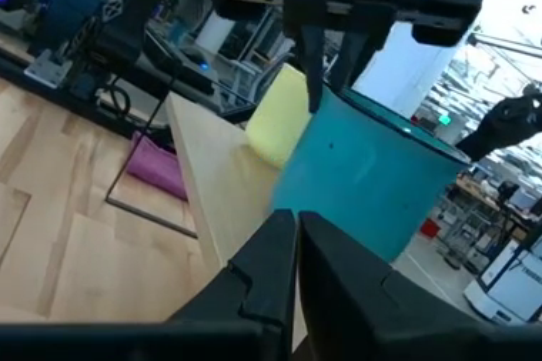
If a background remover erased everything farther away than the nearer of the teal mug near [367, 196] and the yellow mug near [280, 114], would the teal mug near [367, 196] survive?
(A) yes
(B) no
A
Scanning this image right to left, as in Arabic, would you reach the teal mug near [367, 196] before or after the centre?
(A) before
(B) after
A
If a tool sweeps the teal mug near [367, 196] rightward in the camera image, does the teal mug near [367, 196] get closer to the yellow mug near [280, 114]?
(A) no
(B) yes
A
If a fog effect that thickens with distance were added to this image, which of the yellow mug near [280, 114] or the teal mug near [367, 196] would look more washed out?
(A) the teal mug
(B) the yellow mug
B
